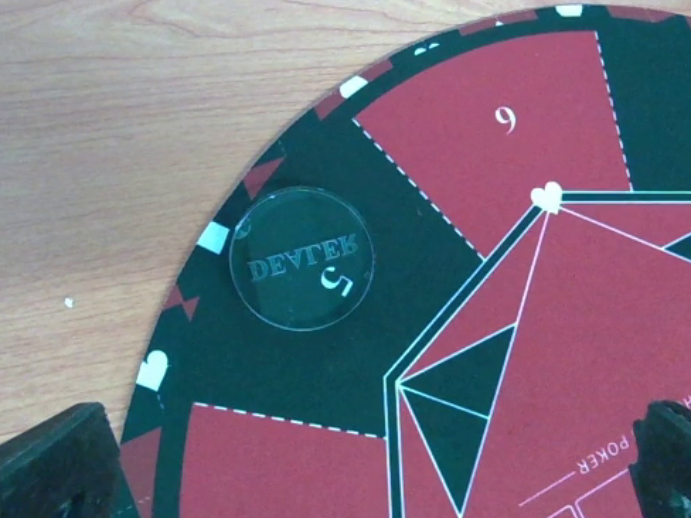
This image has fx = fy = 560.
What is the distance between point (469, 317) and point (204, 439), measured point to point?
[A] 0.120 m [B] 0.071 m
A

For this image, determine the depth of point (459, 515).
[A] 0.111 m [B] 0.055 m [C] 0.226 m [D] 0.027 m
C

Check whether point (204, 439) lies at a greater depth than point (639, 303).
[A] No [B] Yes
A

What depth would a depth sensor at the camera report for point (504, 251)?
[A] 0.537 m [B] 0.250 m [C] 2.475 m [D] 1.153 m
B

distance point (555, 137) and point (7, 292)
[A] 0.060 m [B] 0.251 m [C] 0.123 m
B

